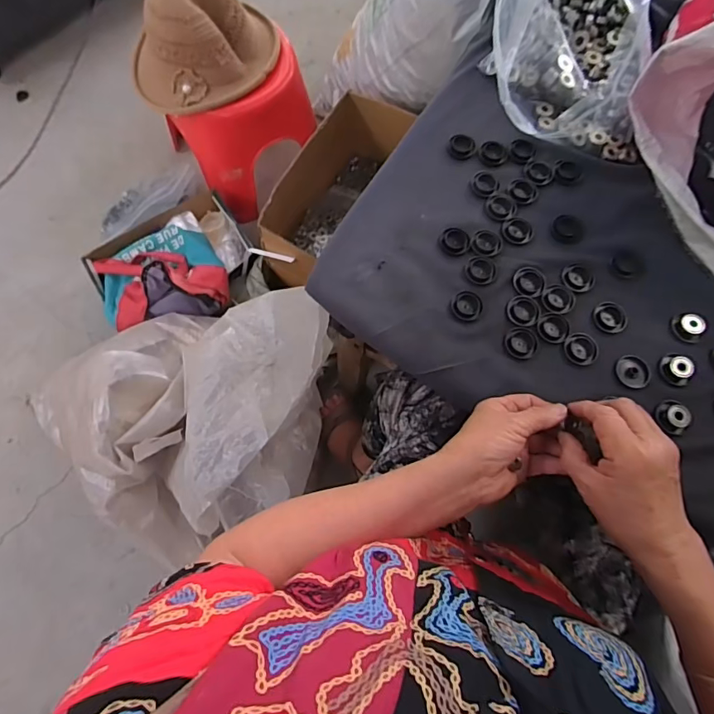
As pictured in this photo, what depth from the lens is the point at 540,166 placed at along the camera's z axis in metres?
0.55

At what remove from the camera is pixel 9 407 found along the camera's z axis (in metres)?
0.94

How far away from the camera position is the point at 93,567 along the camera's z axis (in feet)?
2.87

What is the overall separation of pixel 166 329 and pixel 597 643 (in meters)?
0.72

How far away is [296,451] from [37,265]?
0.76 meters

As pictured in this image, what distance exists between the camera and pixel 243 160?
0.96 m

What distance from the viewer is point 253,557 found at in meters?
0.39

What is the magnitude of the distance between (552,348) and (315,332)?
0.875 ft

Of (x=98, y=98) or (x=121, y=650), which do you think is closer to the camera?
(x=121, y=650)

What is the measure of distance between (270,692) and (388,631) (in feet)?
0.26

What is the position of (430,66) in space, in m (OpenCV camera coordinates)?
(0.125, -0.496, 0.803)

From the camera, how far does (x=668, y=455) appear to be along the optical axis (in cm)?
34.9

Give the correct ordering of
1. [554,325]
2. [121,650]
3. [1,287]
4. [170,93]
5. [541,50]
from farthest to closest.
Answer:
[1,287] > [170,93] > [541,50] > [554,325] > [121,650]

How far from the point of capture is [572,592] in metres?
0.51

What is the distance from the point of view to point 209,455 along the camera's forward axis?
1.845ft

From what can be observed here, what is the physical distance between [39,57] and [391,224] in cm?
125.6

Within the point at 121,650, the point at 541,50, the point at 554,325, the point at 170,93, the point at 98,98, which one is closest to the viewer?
the point at 121,650

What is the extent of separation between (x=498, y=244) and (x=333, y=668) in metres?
0.43

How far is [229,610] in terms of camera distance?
298mm

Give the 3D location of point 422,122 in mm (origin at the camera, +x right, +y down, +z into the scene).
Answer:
(78, -282, 564)

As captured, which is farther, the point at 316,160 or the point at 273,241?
the point at 316,160

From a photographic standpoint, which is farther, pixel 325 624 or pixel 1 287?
pixel 1 287

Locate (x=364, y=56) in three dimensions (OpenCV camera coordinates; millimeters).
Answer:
(16, -621, 971)
